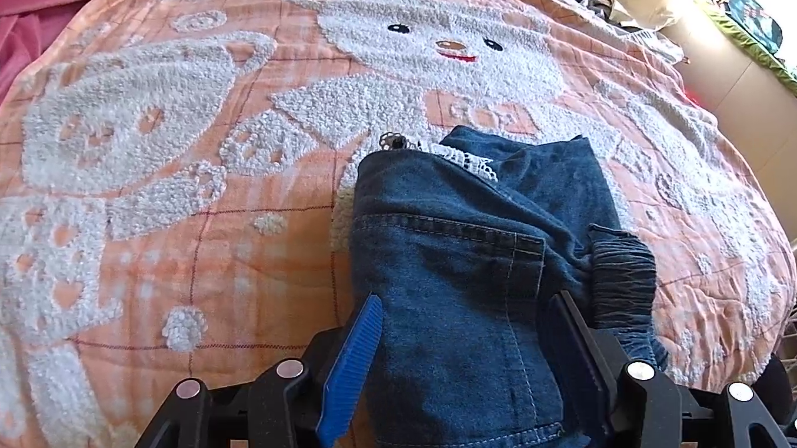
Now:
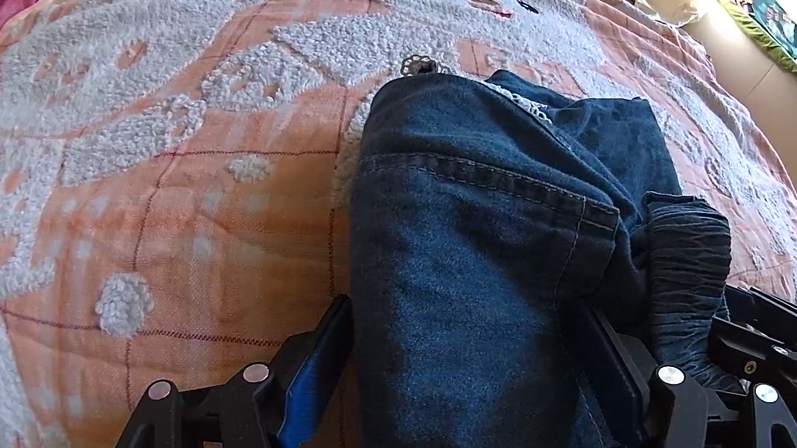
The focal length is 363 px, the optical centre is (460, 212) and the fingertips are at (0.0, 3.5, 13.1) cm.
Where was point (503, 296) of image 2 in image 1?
[459, 310]
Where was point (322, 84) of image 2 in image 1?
[316, 148]
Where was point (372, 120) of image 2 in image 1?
[359, 187]
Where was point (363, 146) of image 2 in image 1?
[354, 206]
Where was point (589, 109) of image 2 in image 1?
[529, 158]
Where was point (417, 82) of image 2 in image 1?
[391, 156]
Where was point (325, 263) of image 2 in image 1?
[330, 289]
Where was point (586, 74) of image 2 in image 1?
[543, 108]
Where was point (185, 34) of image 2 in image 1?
[196, 101]
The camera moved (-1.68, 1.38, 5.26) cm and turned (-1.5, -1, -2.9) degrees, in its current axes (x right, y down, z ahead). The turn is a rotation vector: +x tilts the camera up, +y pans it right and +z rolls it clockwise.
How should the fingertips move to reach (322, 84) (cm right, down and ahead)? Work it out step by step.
Same point in image 1: (316, 148)
Lens distortion: too large to triangulate
Estimated depth ≈ 16.8 cm
Right of the camera ≈ -7.0 cm
Down from the camera ≈ -6.5 cm
From the fingertips = (right, down, depth) - fingertips = (-7.0, -6.5, 16.8) - (0.0, 3.5, 13.1) = (-7.0, -10.0, 3.7) cm
Would closing now pinch that exact spot? no
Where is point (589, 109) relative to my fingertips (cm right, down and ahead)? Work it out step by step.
Same point in image 1: (529, 158)
Lens distortion: too large to triangulate
Estimated depth ≈ 17.3 cm
Right of the camera ≈ 6.6 cm
Down from the camera ≈ -5.3 cm
From the fingertips = (right, down, depth) - fingertips = (6.6, -5.3, 17.3) - (0.0, 3.5, 13.1) = (6.6, -8.8, 4.2) cm
Would closing now pinch that exact spot? no
